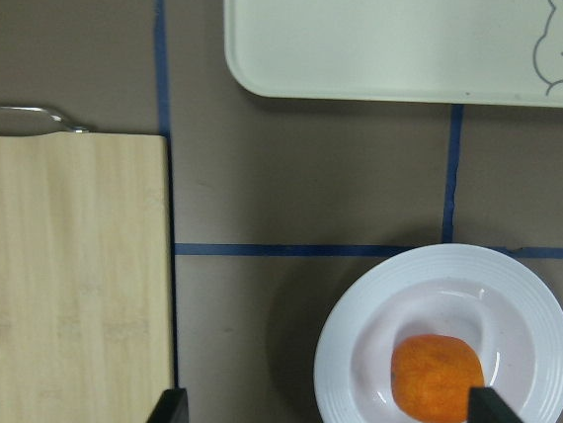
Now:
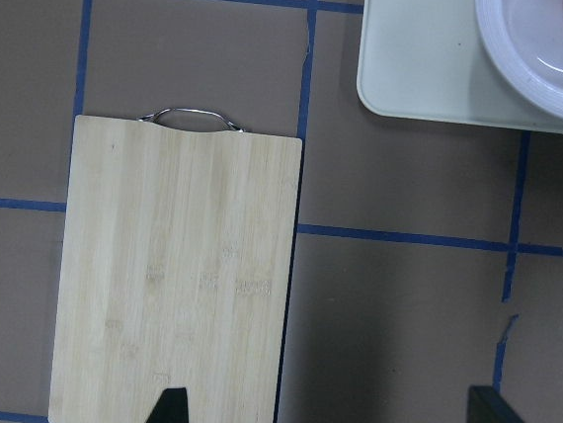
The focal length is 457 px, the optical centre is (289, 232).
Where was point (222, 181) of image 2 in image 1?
[65, 200]
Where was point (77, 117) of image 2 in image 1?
out of view
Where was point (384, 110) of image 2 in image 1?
[270, 87]
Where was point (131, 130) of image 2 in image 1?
out of view
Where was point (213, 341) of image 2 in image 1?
[86, 396]
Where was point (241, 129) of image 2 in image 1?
[80, 129]
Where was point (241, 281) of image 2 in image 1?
[109, 323]
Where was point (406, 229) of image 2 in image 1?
[312, 240]
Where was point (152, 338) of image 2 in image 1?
[11, 399]
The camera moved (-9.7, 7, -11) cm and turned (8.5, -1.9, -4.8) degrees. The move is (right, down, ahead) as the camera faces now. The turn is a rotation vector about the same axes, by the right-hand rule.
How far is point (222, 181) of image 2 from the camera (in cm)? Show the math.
Same point in image 1: (65, 200)
Lens distortion: small
With the camera's turn undone = (65, 200) rotated by (-8.5, 1.9, 4.8) degrees = (85, 250)
Parallax in x = 85 - 222 = -137 px
Pixels from centre = 85 - 289 = -204 px
Depth = (focal length · move right - pixels from centre · move ahead) / parallax = (457 · (-9.7) - (-204) · (-11)) / (-137) = (-4432.9 - 2244) / (-137) = -6676.9 / (-137) = 48.7 cm
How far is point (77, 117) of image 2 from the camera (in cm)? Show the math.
Same point in image 1: out of view, so can't triangulate
Depth ≈ 48.7 cm
